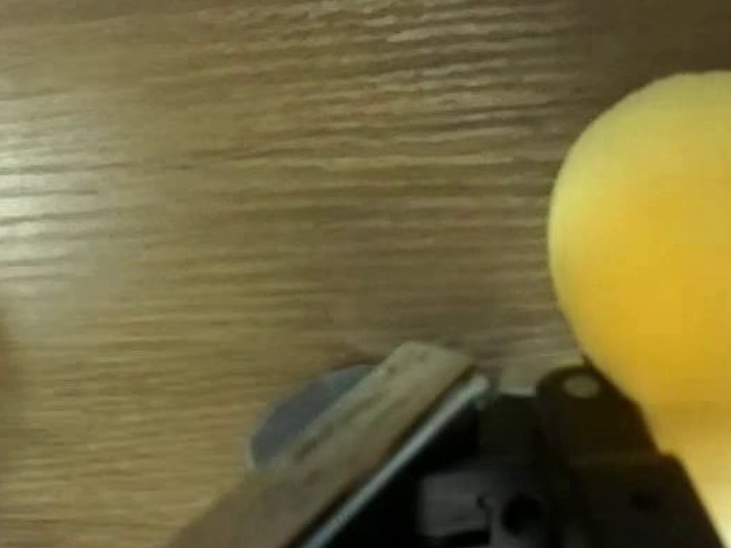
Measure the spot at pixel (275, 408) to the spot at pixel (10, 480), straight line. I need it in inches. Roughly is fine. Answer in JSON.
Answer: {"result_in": 3}
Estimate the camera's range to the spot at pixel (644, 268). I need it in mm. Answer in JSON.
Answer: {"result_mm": 127}
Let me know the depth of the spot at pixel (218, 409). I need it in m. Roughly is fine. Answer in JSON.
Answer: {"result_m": 0.21}
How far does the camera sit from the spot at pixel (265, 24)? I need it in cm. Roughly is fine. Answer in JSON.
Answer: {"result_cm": 17}
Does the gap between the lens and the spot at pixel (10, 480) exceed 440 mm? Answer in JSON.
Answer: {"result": false}
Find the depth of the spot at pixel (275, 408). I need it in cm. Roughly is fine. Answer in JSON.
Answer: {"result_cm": 20}
